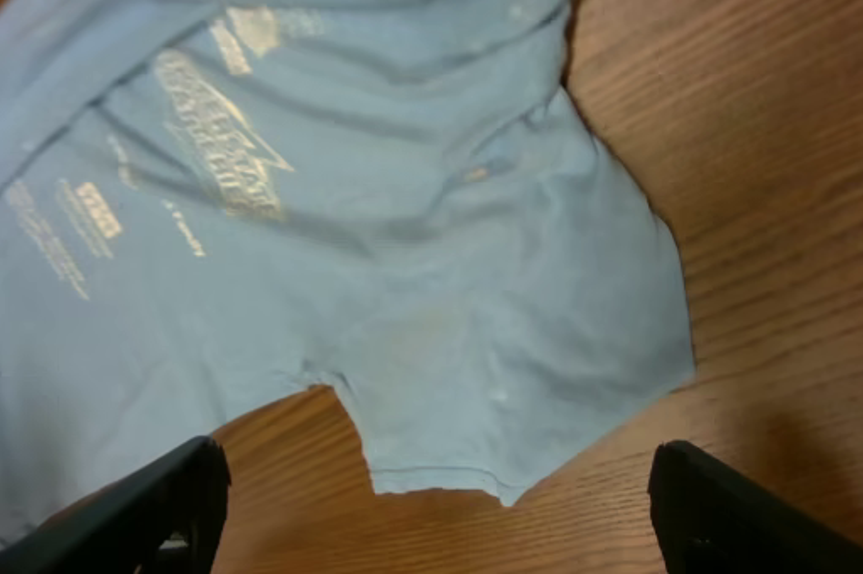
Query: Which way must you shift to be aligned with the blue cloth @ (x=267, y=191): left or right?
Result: left
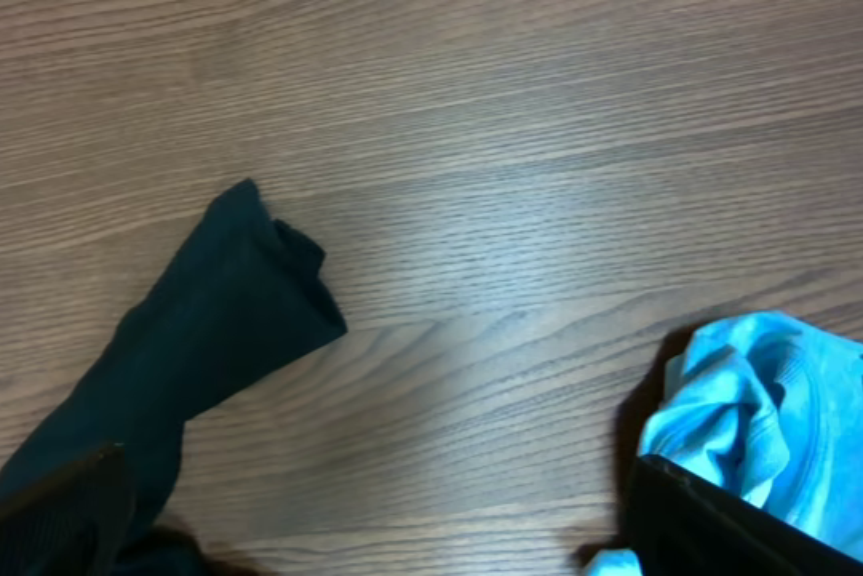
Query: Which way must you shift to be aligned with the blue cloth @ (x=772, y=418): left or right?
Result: right
